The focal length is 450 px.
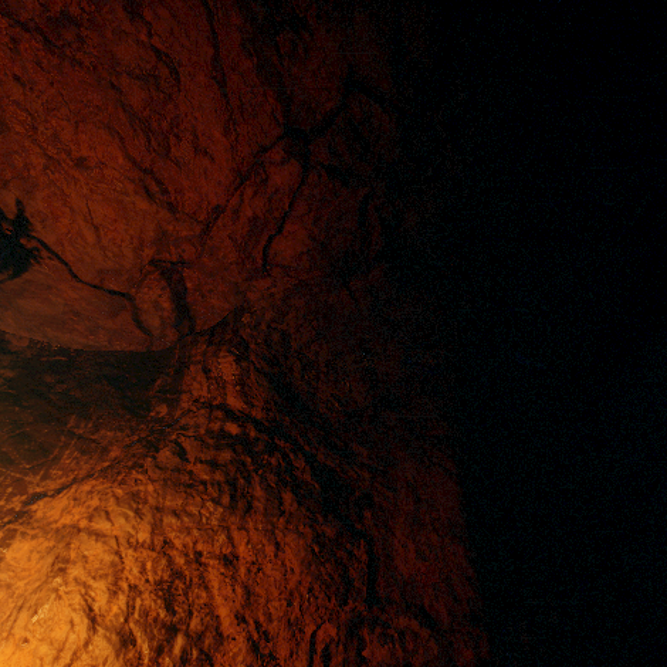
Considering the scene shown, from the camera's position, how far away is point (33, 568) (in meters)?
3.40

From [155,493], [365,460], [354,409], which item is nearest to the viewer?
[155,493]

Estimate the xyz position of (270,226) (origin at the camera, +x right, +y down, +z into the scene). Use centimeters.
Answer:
(-54, -88, 391)

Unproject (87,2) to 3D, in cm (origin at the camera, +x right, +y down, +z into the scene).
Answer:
(-156, -207, 305)

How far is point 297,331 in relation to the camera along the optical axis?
4720mm

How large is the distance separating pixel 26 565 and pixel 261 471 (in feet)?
6.63

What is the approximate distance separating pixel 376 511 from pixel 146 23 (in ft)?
13.1

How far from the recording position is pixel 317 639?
10.6 ft

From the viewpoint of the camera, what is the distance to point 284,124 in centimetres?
339

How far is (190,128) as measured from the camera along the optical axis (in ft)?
11.5

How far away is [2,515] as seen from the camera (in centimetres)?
373

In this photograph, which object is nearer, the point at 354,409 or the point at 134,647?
the point at 134,647

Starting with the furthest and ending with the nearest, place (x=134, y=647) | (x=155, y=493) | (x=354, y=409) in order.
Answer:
(x=354, y=409)
(x=155, y=493)
(x=134, y=647)

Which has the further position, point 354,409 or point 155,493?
point 354,409

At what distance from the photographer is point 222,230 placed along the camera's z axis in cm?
407

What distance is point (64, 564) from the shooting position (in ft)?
10.7

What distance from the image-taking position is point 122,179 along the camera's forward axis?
3.78 meters

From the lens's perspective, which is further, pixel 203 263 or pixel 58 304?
pixel 58 304

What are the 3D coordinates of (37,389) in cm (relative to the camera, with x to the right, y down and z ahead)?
(-320, 62, 478)

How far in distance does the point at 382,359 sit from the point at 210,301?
185cm

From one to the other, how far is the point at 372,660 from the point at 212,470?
78.4 inches

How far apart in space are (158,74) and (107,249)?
1642mm

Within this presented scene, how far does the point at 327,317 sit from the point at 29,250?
294 centimetres
